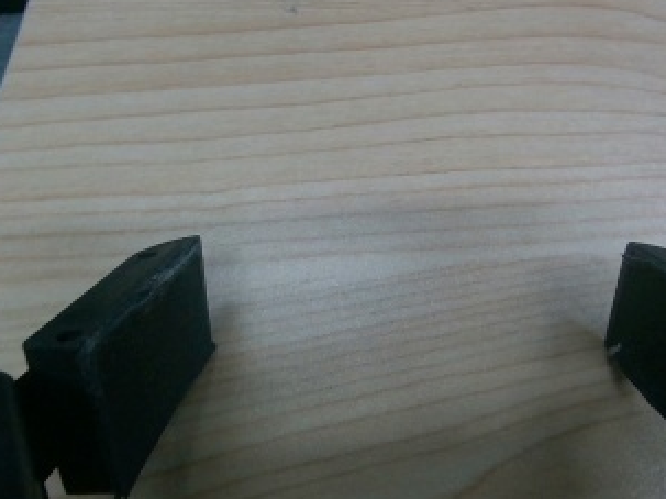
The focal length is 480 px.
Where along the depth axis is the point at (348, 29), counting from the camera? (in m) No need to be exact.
Close to 0.14 m.
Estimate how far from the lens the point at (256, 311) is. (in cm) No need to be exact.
Approximately 11 cm.
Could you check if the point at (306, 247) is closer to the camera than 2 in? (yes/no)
no
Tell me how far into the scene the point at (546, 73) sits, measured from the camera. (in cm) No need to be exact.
Depth: 13 cm.
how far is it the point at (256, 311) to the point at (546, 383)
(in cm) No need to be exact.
Around 6 cm, point to point.
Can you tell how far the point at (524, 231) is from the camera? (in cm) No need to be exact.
The depth is 11 cm.
